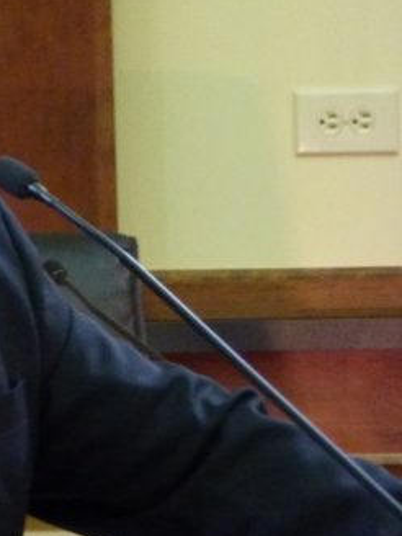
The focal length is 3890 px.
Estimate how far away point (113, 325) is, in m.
6.229
